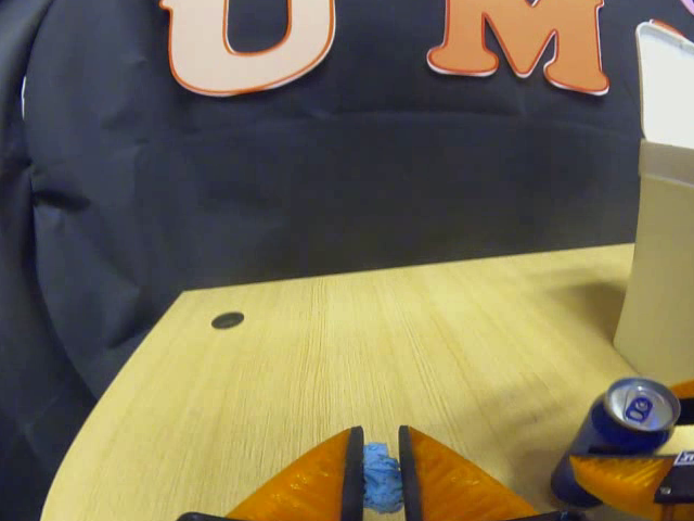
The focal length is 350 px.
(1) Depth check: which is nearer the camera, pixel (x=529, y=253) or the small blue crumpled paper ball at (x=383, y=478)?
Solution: The small blue crumpled paper ball at (x=383, y=478)
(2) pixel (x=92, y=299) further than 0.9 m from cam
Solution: No
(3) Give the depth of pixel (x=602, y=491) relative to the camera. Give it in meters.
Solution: 0.101 m
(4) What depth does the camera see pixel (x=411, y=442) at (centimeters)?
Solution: 12.1 cm
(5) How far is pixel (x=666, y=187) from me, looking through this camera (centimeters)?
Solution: 23.5 cm
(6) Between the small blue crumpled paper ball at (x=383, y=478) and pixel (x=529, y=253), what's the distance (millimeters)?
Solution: 645 mm
